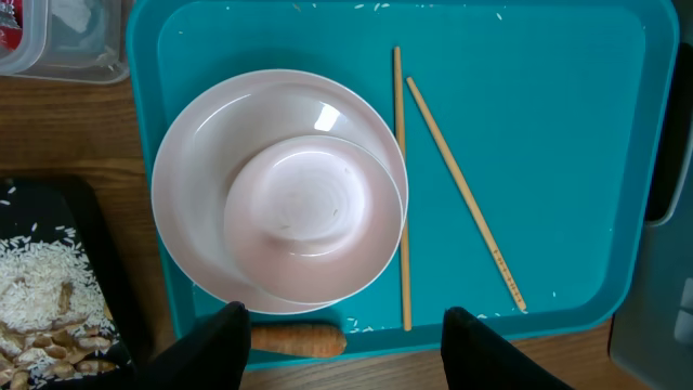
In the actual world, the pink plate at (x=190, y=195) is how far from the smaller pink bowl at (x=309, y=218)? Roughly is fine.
4 inches
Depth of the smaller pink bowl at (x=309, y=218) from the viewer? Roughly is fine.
11 inches
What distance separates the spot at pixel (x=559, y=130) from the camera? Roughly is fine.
12 inches
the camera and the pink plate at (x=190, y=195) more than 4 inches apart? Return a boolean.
True
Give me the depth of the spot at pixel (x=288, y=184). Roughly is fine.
11 inches
